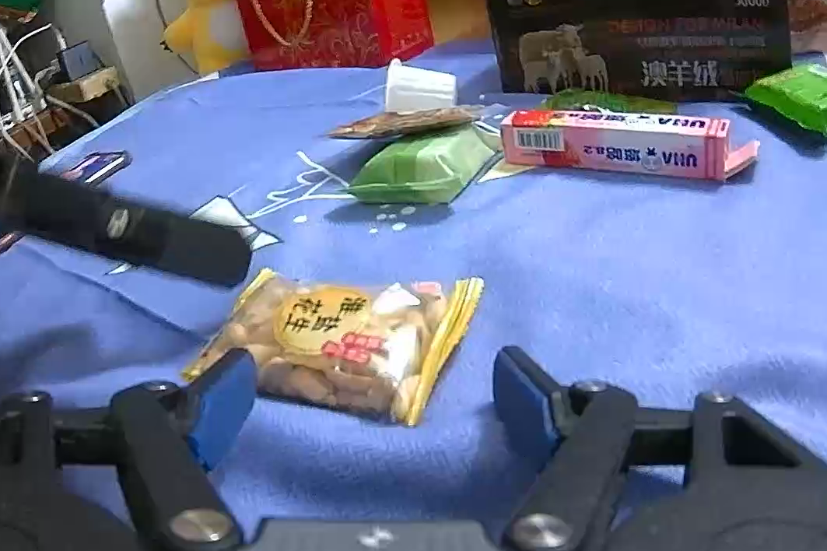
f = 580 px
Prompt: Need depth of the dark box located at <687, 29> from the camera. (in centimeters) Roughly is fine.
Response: Along the camera's viewing axis, the dark box located at <687, 29> is 30 centimeters out.

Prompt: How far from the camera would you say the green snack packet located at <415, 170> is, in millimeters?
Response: Looking through the camera, the green snack packet located at <415, 170> is about 281 millimeters away.

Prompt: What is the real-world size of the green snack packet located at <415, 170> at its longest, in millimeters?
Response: Tip to tip, the green snack packet located at <415, 170> measures about 84 millimeters.

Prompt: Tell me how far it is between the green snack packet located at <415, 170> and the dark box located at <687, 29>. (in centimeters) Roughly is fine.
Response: A straight line from the green snack packet located at <415, 170> to the dark box located at <687, 29> would be 20 centimeters long.

